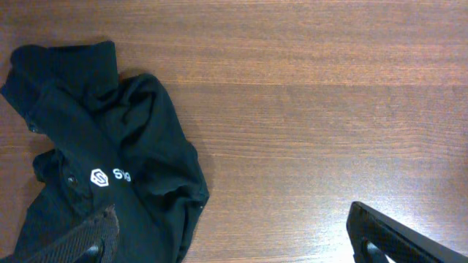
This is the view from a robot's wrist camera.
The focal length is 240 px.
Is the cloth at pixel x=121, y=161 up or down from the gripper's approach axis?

Down

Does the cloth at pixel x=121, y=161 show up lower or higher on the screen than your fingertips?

Higher

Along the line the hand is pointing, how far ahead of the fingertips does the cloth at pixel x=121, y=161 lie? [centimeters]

16.4 centimeters

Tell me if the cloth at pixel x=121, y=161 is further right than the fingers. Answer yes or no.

No

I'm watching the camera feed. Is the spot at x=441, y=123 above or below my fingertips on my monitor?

Above

